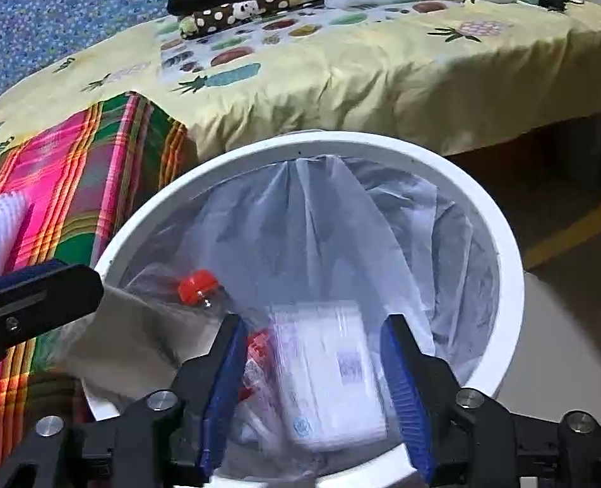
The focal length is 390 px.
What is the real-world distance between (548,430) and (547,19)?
2.899 ft

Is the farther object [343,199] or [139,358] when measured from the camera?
[343,199]

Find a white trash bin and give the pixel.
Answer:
(502, 247)

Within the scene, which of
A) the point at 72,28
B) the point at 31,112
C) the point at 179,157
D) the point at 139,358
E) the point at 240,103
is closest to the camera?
the point at 139,358

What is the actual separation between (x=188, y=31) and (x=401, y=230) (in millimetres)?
946

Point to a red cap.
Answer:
(196, 285)

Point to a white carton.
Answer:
(329, 377)

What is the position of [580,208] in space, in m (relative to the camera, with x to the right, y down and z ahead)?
(0.688, -0.081, 0.777)

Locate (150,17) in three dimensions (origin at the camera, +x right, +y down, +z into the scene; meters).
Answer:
(-0.551, -0.815, 1.169)

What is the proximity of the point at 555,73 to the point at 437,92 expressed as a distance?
0.845 ft

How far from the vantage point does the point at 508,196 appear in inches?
33.95

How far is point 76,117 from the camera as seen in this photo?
0.43m

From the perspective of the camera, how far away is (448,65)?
53.5 cm

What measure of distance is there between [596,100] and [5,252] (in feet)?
3.05

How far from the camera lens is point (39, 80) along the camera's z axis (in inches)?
41.40

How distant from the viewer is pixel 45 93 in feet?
3.12

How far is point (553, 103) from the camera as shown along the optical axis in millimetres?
580

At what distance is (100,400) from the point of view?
155 mm

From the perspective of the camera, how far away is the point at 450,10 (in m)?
0.72

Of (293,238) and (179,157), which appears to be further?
(179,157)
